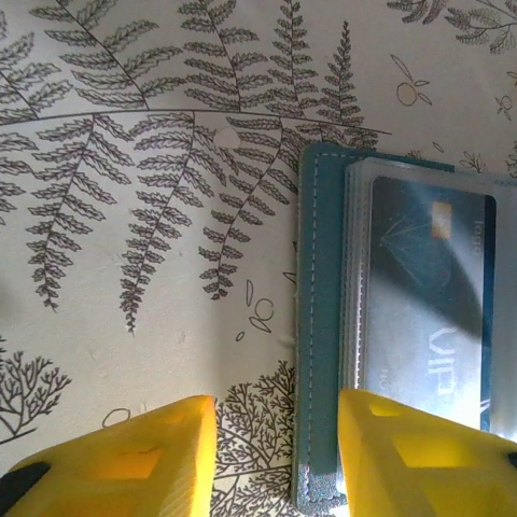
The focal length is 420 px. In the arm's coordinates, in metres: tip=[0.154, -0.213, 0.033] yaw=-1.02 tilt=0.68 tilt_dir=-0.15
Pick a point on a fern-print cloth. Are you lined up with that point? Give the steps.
Fern-print cloth: pixel (84, 215)
Going straight down, the gripper lands at: (241, 392)
Error right in the image: about -0.038 m
Error up in the image: about 0.045 m
Image right, in the arm's axes = (cos(yaw), sin(yaw)) = (cos(-1.02), sin(-1.02)) = (0.523, -0.852)
Image up, in the arm's axes = (-sin(yaw), cos(yaw)) = (0.852, 0.523)
Move = error right * image right + error up * image up = -0.038 * (0.523, -0.852) + 0.045 * (0.852, 0.523) = (0.018, 0.056) m
Goal = tip + move = (0.154, -0.213) + (0.018, 0.056) = (0.172, -0.157) m
Length of the move = sqrt(0.018^2 + 0.056^2) = 0.059 m
Lined up (within 0.02 m)? 0.059 >= 0.02, so no
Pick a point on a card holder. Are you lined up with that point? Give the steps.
Card holder: pixel (315, 324)
Going straight down, the gripper lands at: (241, 392)
Error right in the image: about 0.020 m
Error up in the image: about 0.017 m
Image right, in the arm's axes = (cos(yaw), sin(yaw)) = (cos(-1.02), sin(-1.02)) = (0.523, -0.852)
Image up, in the arm's axes = (-sin(yaw), cos(yaw)) = (0.852, 0.523)
Move = error right * image right + error up * image up = 0.020 * (0.523, -0.852) + 0.017 * (0.852, 0.523) = (0.025, -0.008) m
Goal = tip + move = (0.154, -0.213) + (0.025, -0.008) = (0.179, -0.221) m
Length of the move = sqrt(0.025^2 + (-0.008)^2) = 0.026 m
Lined up (within 0.02 m)? 0.026 >= 0.02, so no
